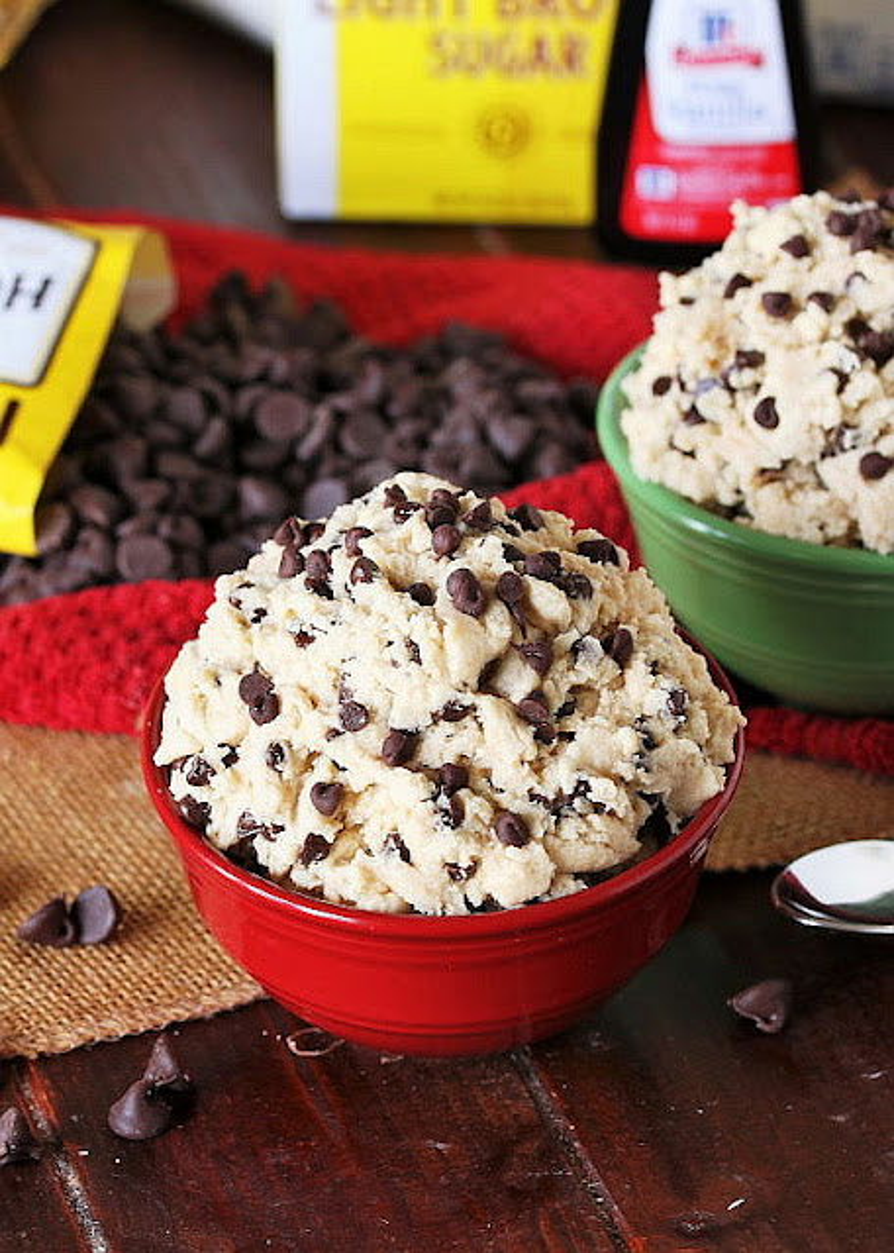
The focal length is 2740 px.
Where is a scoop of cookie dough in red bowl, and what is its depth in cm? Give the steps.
Position in the image: (442, 769)
Opposite edges: (148, 710), (712, 822)
Size in the image = √((712 - 148)² + (822 - 710)²) = 575 px
Real size ≈ 10.3 cm
Depth = focal length × real size / size in the image = 2740 × 10.3 / 575 = 49.1 cm
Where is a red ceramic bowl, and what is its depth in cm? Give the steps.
Position in the image: (442, 955)
Opposite edges: (212, 932), (659, 944)
Size in the image = √((659 - 212)² + (944 - 932)²) = 447 px
Real size ≈ 8.0 cm
Depth = focal length × real size / size in the image = 2740 × 8.0 / 447 = 49.0 cm
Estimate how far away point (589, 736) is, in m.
0.487
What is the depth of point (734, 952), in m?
0.553
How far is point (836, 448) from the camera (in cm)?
56.9
